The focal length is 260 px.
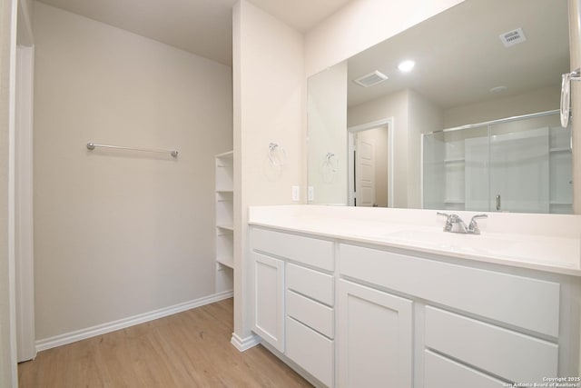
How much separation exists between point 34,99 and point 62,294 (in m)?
1.40

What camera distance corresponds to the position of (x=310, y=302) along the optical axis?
4.50ft

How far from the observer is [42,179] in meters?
1.81

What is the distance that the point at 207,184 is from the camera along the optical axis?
2596mm

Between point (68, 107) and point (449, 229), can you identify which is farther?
point (68, 107)

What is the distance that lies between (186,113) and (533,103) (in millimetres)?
2502

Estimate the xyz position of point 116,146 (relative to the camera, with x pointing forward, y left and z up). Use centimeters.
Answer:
(208, 141, 38)

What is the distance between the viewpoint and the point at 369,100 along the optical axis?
1799mm

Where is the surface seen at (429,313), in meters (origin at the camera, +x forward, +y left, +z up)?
(0.92, -0.50, -0.43)

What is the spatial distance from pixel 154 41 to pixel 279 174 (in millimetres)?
1670

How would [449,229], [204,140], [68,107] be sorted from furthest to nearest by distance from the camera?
[204,140], [68,107], [449,229]

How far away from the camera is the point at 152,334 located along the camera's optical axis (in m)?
1.99

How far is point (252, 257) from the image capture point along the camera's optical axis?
71.5 inches

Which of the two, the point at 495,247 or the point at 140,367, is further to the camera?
the point at 140,367

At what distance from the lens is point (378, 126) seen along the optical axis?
1753mm

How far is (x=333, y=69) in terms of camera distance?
78.1 inches

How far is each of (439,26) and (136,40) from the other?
2.32m

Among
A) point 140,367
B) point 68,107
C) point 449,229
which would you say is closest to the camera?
point 449,229

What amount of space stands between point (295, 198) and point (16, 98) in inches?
76.7

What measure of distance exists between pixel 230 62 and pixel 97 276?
231 centimetres

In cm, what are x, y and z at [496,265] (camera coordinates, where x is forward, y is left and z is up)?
(78, -63, -22)

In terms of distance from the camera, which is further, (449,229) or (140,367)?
(140,367)

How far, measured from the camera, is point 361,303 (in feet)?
3.72
